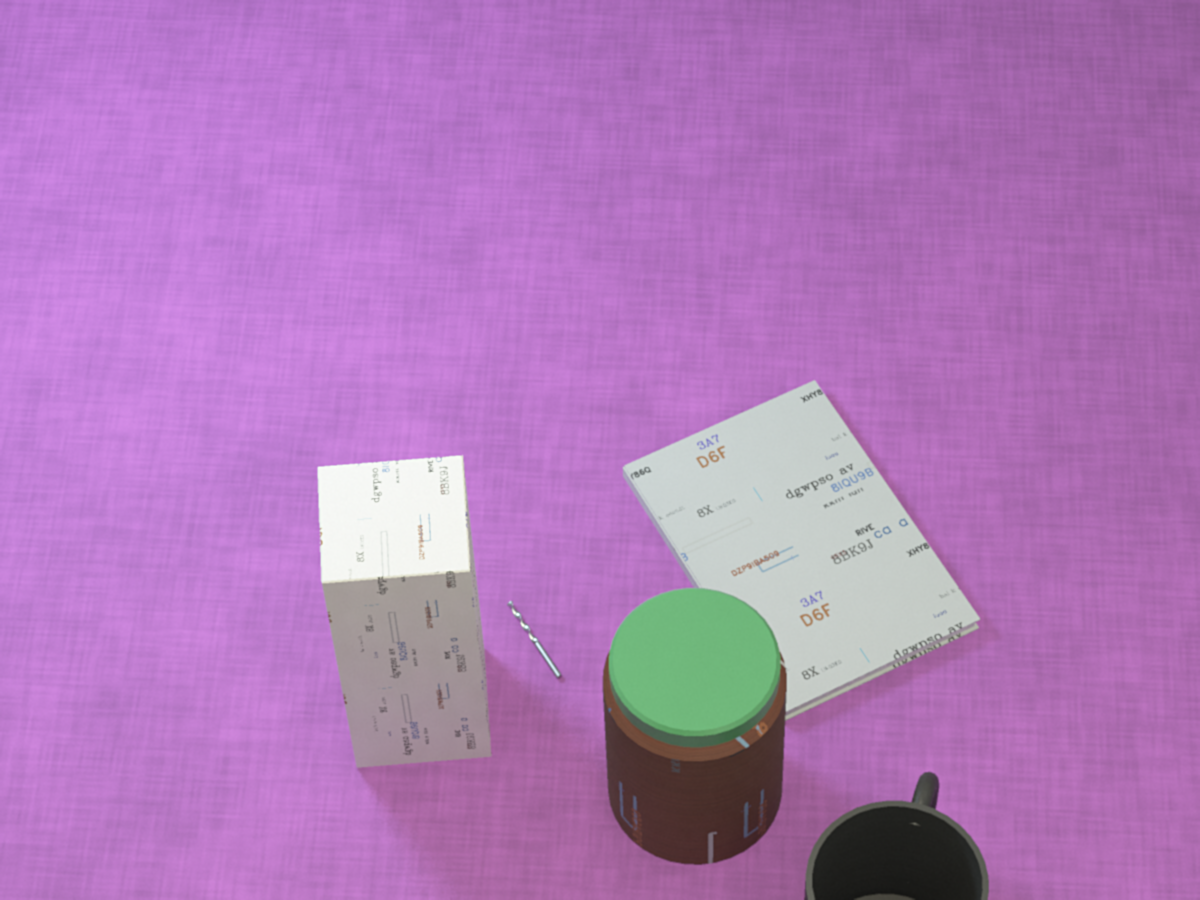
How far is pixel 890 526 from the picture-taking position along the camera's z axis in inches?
67.25

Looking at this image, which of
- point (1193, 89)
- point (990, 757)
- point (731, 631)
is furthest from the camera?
point (1193, 89)

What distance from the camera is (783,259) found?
1.82 meters

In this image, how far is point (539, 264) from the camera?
1827 mm

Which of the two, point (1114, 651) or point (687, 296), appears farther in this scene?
point (687, 296)

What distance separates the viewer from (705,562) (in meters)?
1.70

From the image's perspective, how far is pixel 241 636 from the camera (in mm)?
1692

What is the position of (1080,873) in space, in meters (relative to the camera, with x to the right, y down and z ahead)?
(0.243, 0.214, 1.601)

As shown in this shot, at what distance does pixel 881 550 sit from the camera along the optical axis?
1700mm

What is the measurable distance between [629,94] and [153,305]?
31.3 cm

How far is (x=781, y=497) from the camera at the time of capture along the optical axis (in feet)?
5.64

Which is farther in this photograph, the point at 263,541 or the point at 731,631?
the point at 263,541

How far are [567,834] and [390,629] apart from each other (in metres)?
0.16

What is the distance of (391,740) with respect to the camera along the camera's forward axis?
1.62 metres

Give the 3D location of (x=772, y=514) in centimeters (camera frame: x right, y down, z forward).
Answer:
(9.3, 3.5, 171.5)

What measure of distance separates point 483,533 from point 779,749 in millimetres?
246

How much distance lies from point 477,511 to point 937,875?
340 mm
